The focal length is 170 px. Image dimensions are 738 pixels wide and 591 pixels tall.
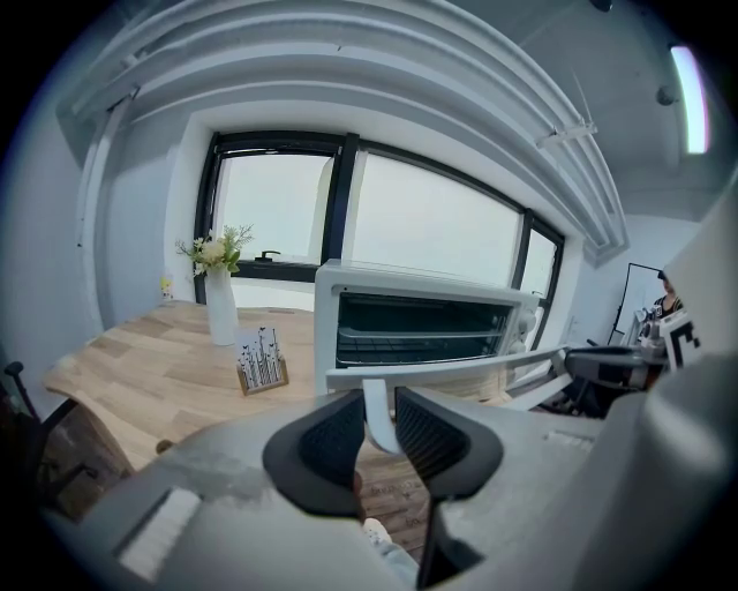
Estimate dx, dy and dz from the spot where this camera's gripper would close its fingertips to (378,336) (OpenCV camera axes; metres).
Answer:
(-0.002, -0.004, 0.122)

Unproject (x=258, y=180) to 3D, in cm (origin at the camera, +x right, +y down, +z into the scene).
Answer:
(-72.7, -75.4, 85.0)

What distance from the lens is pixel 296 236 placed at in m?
1.019

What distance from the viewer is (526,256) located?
4.399 ft

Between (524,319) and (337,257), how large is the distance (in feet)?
3.084

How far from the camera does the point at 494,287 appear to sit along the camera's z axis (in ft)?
0.826

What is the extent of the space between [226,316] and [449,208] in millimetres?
1439

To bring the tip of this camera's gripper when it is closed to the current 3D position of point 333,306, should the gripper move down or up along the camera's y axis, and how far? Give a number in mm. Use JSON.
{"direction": "up", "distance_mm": 46}

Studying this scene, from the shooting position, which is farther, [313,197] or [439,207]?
[439,207]

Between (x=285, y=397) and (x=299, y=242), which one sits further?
(x=299, y=242)

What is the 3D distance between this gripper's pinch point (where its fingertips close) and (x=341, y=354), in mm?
151

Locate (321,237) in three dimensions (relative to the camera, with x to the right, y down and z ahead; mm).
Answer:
(-331, -394, 1026)

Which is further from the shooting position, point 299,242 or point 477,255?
point 477,255

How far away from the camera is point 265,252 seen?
996 millimetres

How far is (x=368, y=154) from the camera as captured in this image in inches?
37.12

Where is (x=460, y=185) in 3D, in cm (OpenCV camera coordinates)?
(66.8, -88.9, 112.0)

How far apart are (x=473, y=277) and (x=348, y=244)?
1.051 metres

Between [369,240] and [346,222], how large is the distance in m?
0.192

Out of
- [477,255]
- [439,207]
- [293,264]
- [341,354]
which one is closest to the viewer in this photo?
[341,354]

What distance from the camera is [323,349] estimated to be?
0.212 meters

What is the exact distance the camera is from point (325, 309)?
19.8cm

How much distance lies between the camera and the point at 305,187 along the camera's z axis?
93.1 centimetres

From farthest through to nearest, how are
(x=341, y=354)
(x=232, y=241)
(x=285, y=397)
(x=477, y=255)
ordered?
1. (x=477, y=255)
2. (x=232, y=241)
3. (x=285, y=397)
4. (x=341, y=354)

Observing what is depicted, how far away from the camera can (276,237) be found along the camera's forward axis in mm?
992

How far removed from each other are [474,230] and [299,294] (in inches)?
55.59

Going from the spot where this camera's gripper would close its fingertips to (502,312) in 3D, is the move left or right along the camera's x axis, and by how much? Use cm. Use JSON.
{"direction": "right", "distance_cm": 24.5}

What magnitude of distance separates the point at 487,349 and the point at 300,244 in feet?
3.645
